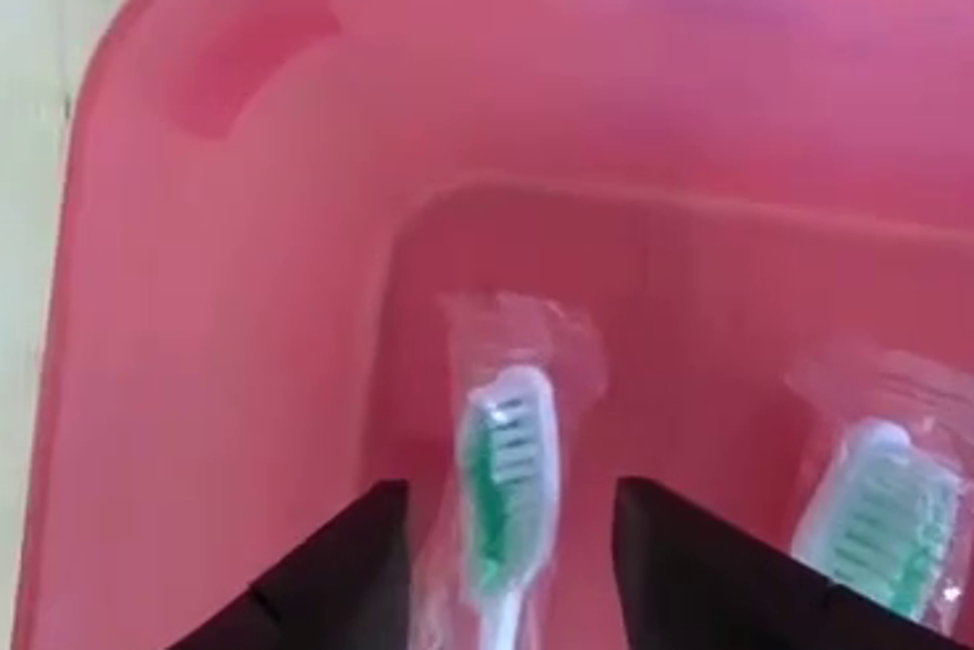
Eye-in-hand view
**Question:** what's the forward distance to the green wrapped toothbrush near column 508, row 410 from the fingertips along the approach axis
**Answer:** 0.4 in

